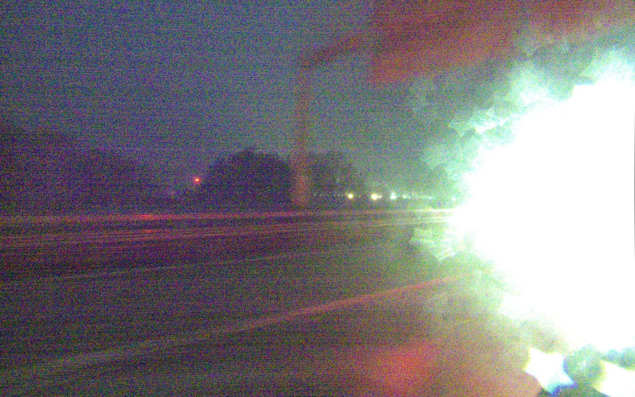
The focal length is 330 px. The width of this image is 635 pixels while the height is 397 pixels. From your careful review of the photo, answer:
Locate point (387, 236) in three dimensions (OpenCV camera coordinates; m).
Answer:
(3.17, 1.73, 14.07)

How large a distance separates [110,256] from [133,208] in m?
1.55

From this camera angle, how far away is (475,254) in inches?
361

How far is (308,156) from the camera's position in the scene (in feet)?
44.7

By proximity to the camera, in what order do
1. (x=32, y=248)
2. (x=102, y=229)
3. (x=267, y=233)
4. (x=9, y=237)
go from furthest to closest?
(x=267, y=233)
(x=102, y=229)
(x=32, y=248)
(x=9, y=237)

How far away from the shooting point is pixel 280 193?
1347 centimetres

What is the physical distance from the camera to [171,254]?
9.13 metres

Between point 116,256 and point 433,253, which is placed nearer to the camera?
point 116,256

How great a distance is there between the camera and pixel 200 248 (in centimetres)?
967

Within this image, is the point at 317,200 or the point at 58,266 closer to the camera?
the point at 58,266

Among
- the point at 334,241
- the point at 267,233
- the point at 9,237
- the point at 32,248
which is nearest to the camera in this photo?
the point at 9,237

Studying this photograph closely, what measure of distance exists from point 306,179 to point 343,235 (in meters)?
2.68

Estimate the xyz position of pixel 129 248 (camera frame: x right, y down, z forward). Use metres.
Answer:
(-5.11, 1.45, 9.11)

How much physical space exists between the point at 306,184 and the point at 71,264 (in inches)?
322

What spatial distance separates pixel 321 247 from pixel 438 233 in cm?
773

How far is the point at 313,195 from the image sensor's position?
13613mm

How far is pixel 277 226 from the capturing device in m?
11.5

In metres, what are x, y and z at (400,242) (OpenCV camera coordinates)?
(3.22, 1.68, 12.14)

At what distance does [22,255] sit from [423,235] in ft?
44.5

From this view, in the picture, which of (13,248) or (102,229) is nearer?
(13,248)

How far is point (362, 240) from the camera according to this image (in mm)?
13411

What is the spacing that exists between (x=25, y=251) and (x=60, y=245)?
2.16 ft

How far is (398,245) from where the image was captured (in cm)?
1112
